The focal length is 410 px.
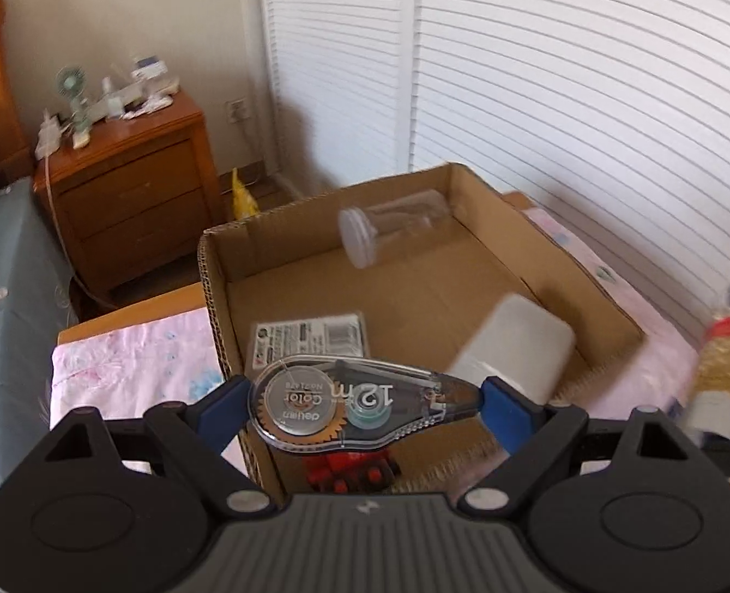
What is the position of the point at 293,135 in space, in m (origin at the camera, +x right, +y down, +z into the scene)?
(-0.248, -0.557, 1.317)

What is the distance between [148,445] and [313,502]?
50 millimetres

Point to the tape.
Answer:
[317,403]

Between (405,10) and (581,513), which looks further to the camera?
(405,10)

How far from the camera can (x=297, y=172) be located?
4.669 feet

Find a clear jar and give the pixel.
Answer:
(387, 235)

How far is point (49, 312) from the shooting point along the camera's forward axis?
650 mm

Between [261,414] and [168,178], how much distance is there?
3.264 feet

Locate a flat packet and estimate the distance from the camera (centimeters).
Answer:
(311, 336), 29.3 centimeters

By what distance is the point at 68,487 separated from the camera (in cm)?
5.2

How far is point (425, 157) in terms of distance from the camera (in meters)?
0.752

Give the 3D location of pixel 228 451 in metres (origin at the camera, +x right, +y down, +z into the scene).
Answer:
(-0.096, 0.110, 0.261)

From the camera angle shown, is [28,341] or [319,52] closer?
[28,341]

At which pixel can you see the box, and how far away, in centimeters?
(216, 302), 27.4 centimeters

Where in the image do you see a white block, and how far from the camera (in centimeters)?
(513, 349), 24.7 centimeters

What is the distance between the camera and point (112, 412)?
277 mm

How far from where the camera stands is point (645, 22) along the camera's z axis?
0.947ft

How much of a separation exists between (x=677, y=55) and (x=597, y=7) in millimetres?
115

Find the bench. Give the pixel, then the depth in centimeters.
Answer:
[137, 313], 35.0 centimeters

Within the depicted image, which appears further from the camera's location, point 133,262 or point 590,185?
point 133,262

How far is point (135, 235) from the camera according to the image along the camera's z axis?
980 mm

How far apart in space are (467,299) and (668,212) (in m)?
0.306

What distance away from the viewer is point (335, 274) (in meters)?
0.360
